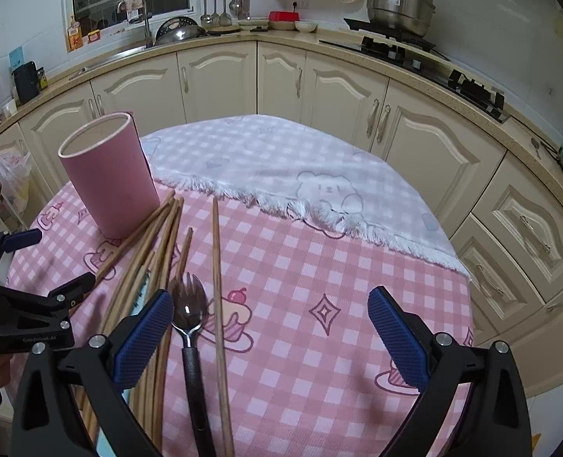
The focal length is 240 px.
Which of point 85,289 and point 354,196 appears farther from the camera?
point 354,196

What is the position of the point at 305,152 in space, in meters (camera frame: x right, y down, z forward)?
(0.033, -0.105, 0.321)

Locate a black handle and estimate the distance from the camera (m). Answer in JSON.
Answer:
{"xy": [192, 352], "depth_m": 0.151}

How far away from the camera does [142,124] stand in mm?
972

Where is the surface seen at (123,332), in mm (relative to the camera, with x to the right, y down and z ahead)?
(-59, 40, 71)

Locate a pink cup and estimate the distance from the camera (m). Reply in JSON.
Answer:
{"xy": [110, 176], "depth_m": 0.166}

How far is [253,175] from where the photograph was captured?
0.280 m

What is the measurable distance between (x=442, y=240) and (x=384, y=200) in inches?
3.37

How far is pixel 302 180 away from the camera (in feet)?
0.914

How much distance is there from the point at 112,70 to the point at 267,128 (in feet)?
3.113

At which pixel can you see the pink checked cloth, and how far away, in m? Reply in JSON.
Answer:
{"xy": [308, 293], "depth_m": 0.194}

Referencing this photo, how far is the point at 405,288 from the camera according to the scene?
198 millimetres

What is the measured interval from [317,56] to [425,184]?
2.027 feet

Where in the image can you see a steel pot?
(400, 4)

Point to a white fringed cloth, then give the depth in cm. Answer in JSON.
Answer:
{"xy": [308, 176], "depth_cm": 28.6}

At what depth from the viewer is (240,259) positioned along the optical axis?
0.695 ft

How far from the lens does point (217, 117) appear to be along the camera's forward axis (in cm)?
120.8

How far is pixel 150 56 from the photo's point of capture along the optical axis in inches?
29.78

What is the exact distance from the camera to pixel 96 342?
5.9 centimetres

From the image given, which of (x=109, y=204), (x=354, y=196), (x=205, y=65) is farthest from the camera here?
(x=205, y=65)

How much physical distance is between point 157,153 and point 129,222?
153 mm

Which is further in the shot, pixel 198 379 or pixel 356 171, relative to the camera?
pixel 356 171
